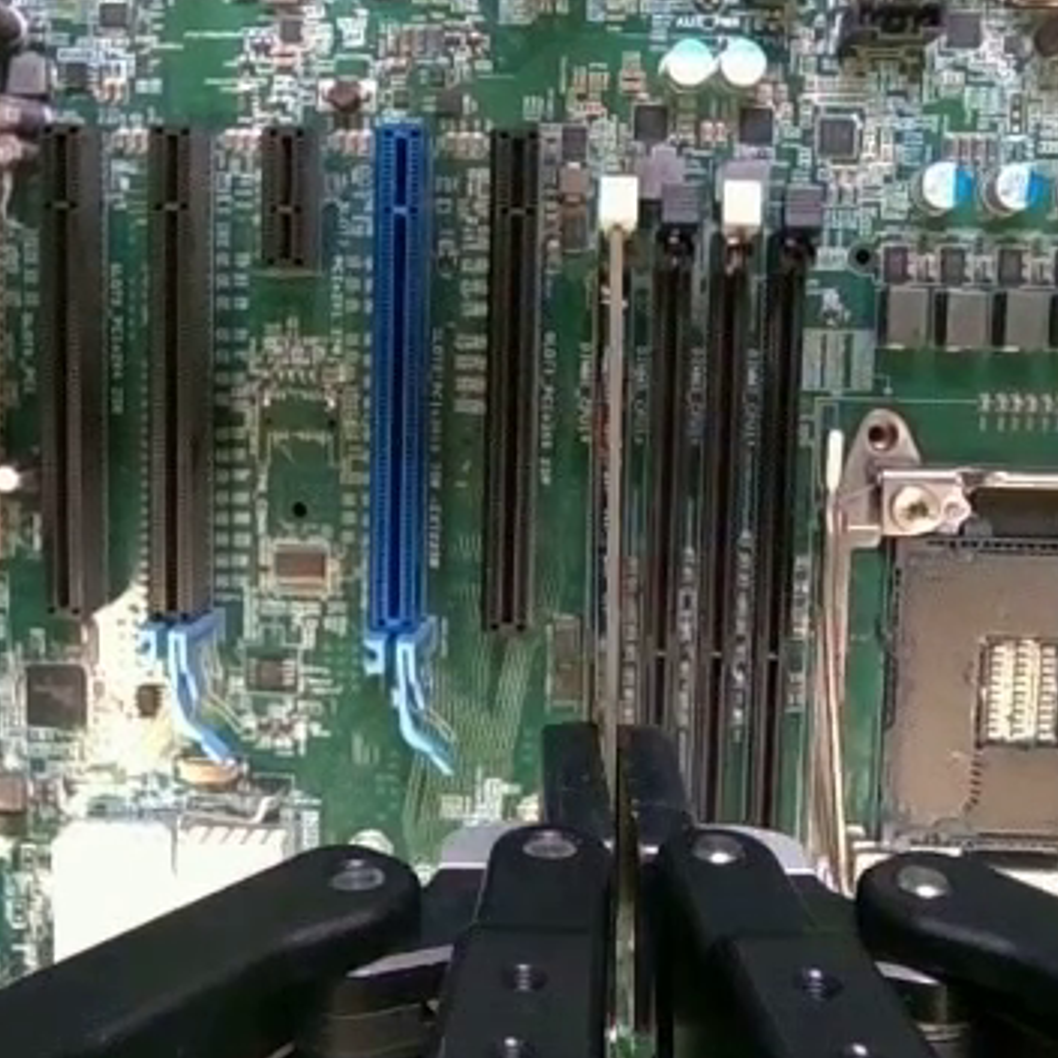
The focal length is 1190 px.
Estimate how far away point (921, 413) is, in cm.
21.4
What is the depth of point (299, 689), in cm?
22.4
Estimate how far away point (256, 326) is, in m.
0.218
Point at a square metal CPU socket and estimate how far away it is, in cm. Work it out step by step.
Pixel: (1026, 674)
Edge pixels: (1017, 847), (1033, 541)
Size in pixels = sqrt((1033 - 1017)**2 + (847 - 541)**2) = 306 px
Physical size ~ 5.7 cm
Distance = focal length * physical size / size in pixels = 1190 * 5.7 / 306 = 22.2 cm
